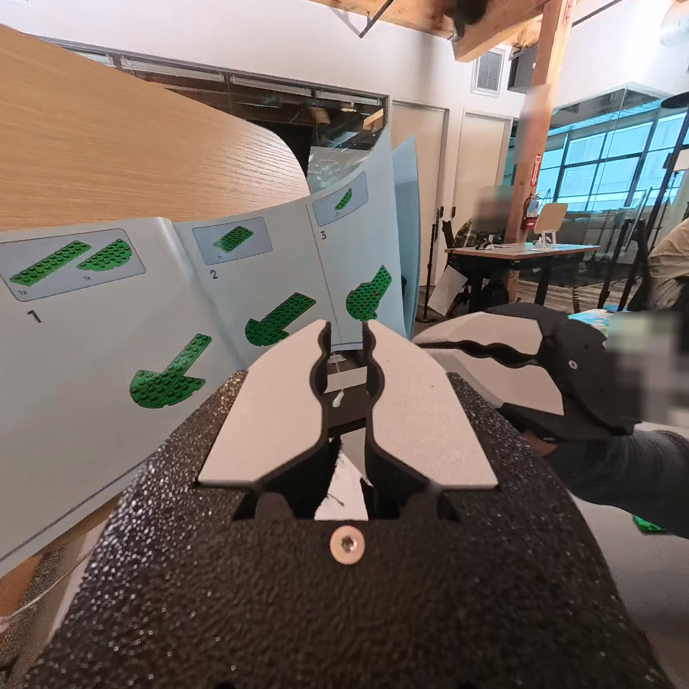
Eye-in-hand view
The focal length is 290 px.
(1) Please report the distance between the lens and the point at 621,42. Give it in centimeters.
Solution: approx. 324.2 centimeters
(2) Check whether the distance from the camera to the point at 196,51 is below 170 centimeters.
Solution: no
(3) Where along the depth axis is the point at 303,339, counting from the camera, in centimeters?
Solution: approx. 11.1 centimeters
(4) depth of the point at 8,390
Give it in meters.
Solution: approx. 0.120 meters
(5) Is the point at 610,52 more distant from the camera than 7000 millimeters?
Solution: no
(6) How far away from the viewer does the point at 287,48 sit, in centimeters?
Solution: approx. 297.4 centimeters
